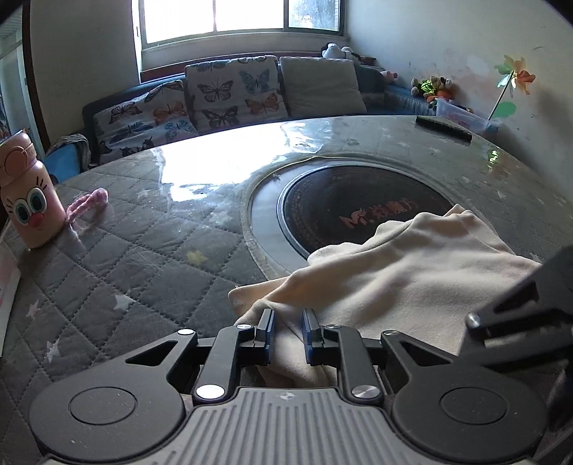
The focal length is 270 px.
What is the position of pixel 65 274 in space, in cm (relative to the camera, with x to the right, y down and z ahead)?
(-24.1, 2.6, 21.1)

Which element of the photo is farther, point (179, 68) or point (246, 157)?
point (179, 68)

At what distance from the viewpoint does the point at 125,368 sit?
0.061 m

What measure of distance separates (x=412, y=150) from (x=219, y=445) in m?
0.516

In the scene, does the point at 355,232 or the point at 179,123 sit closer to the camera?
the point at 355,232

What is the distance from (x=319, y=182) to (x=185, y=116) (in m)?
1.454

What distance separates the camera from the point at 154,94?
4.131ft

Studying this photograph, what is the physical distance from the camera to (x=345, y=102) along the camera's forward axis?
5.568 feet

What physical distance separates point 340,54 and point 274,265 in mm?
2193

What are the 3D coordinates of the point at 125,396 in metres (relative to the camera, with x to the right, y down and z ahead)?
(-0.041, 0.037, 0.050)

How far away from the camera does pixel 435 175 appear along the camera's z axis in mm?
367

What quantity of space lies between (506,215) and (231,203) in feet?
1.286

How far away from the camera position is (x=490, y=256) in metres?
0.199

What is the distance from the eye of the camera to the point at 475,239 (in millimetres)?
222

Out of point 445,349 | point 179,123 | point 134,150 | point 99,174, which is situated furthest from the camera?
point 179,123

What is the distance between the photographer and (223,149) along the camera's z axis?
1.361 feet

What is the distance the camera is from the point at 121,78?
4.051 feet

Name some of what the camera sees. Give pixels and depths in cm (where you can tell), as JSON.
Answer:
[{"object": "round black inset plate", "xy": [354, 207], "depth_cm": 29.7}, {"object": "pink cartoon-faced drinking bottle", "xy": [27, 200]}, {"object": "cream fleece garment", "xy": [404, 272], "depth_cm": 19.2}, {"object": "grey quilted star-patterned table cover", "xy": [118, 260], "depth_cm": 22.8}]
